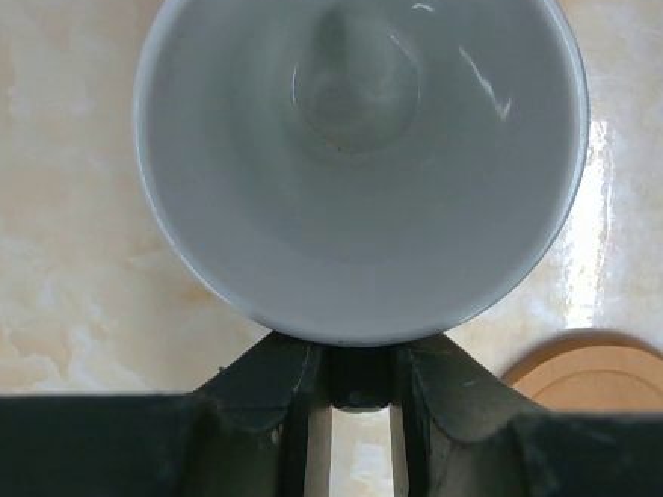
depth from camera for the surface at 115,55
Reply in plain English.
The camera is 188 millimeters from the surface at 115,55.
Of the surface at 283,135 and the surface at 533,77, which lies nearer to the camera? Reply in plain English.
The surface at 533,77, it seems.
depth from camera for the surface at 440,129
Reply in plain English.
Roughly 133 millimeters.
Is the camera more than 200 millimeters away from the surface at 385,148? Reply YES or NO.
NO.
